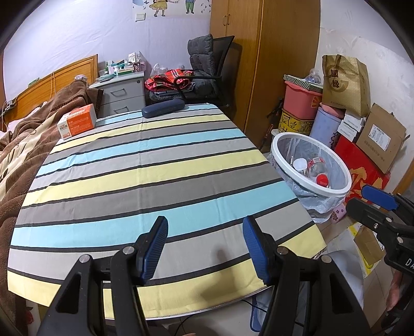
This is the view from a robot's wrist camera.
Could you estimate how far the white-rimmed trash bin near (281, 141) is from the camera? ~39.9 cm
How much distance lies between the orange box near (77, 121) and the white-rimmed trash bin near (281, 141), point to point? ~61.4 cm
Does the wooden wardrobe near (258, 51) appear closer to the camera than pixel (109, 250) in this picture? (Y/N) N
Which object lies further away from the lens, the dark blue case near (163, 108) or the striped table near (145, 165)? The dark blue case
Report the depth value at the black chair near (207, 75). ~85.1 cm
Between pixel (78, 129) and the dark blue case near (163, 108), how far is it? ~28.8 cm
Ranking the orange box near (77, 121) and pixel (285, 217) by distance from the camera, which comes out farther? The orange box near (77, 121)
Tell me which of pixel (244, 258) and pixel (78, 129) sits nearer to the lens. Pixel (244, 258)
